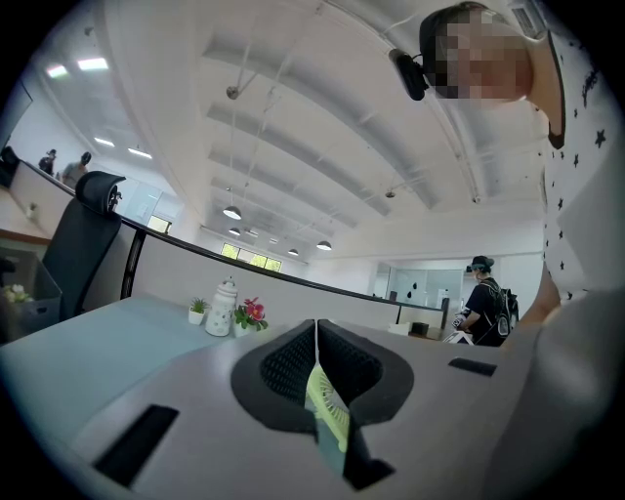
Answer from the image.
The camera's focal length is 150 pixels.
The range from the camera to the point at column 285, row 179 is 3.9 meters.
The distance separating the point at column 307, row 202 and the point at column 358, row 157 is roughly 2.1 meters.
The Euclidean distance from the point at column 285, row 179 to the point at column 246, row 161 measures 1.2 meters.
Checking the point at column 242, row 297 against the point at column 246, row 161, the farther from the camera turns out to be the point at column 246, row 161.
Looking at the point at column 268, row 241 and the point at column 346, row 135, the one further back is the point at column 268, row 241.
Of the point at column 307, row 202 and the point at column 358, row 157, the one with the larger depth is the point at column 307, row 202.
